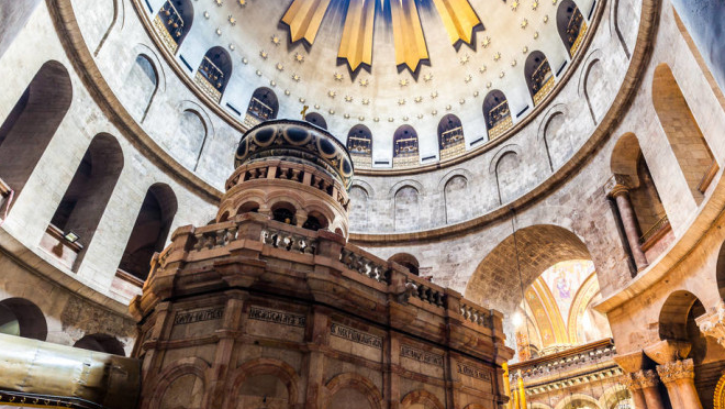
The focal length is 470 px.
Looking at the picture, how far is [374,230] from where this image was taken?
917 inches

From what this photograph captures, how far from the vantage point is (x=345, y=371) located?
8.13m

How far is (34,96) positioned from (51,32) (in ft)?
7.09

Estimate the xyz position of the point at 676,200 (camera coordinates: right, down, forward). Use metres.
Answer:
(8.37, -0.10, 11.66)

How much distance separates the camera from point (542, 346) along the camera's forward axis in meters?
28.2

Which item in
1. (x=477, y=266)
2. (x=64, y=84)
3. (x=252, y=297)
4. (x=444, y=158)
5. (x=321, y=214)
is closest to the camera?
(x=252, y=297)

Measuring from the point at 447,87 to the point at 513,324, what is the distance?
13.3 m

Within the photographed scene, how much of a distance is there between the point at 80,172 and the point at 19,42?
6.02 metres

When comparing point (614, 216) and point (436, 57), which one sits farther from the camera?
point (436, 57)

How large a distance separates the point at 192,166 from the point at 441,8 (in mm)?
15958

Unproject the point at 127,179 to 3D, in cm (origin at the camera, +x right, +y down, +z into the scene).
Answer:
(-790, -84, 1707)

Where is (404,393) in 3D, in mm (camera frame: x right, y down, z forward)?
(812, 3484, 8622)

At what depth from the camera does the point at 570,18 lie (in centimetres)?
1972

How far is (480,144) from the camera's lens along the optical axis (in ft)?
76.2

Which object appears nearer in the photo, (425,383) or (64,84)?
(425,383)

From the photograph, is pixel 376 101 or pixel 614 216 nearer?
pixel 614 216

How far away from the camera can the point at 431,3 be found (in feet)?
87.7

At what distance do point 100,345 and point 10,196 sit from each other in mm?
5750

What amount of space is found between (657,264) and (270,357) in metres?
10.1

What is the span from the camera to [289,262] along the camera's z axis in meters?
8.27

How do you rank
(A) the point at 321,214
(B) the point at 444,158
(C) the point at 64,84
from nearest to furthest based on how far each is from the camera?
(A) the point at 321,214 → (C) the point at 64,84 → (B) the point at 444,158

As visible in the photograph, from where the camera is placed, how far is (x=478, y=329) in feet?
33.4

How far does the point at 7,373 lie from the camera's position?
6989 mm
